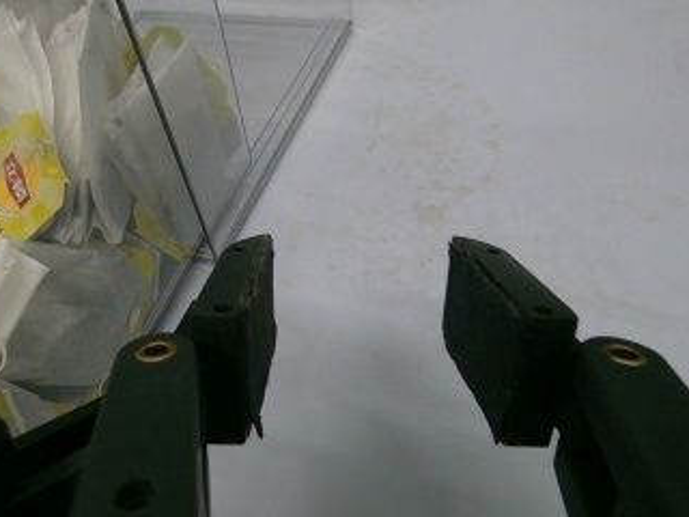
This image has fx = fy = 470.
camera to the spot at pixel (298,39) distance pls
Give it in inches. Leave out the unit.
10.6
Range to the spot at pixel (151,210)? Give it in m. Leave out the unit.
0.135
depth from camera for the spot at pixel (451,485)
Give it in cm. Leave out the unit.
11.9
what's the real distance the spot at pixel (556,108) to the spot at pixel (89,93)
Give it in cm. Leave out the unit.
19.2
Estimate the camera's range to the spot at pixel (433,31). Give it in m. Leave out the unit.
0.269
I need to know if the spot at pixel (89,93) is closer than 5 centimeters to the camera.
Nope.
